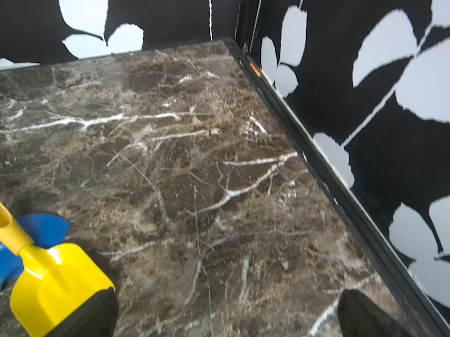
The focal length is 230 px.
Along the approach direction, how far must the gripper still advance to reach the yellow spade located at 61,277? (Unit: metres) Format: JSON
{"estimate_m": 0.097}
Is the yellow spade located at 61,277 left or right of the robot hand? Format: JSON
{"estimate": "left"}
